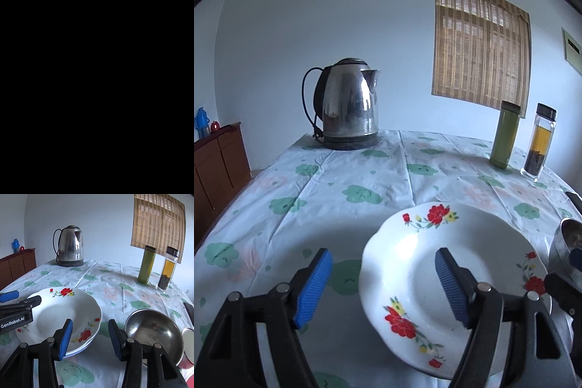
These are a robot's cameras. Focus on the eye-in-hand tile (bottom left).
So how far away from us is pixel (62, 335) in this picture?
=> Its depth is about 7.9 centimeters.
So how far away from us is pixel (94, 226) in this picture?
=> Its depth is about 144.2 centimeters.
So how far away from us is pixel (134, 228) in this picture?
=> Its depth is about 135.9 centimeters.
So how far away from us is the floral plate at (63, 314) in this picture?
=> Its depth is about 19.8 centimeters.
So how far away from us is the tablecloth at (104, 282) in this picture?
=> Its depth is about 38.1 centimeters.
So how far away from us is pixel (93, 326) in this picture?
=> Its depth is about 15.3 centimeters.
